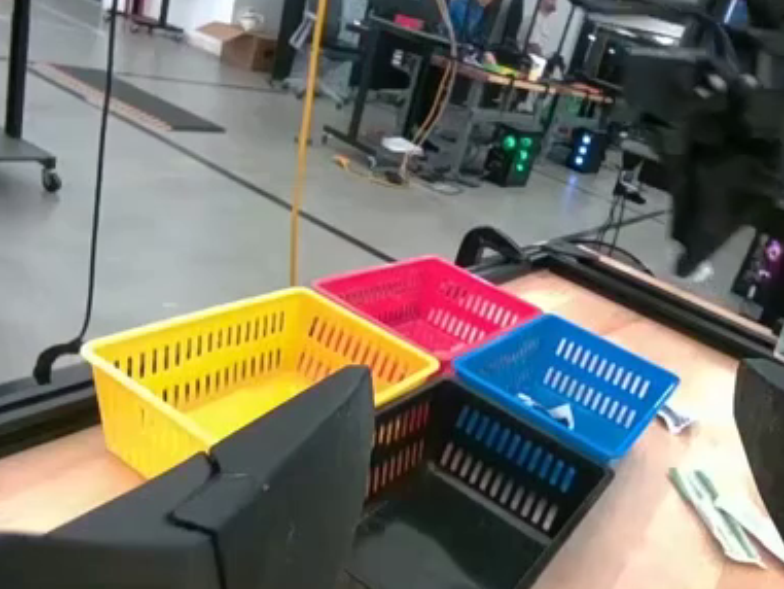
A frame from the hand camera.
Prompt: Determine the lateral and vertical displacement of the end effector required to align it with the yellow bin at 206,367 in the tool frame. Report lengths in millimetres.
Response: Shift 166 millimetres to the left and 120 millimetres down.

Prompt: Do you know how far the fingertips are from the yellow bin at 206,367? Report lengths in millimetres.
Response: 306 millimetres.

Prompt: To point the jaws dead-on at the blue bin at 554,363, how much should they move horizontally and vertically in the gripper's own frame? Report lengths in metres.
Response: To line the gripper up with the blue bin at 554,363 in its own frame, it should move 0.04 metres to the right and 0.19 metres down.

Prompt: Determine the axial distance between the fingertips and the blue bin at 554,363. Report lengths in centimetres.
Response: 36 centimetres along the approach axis.

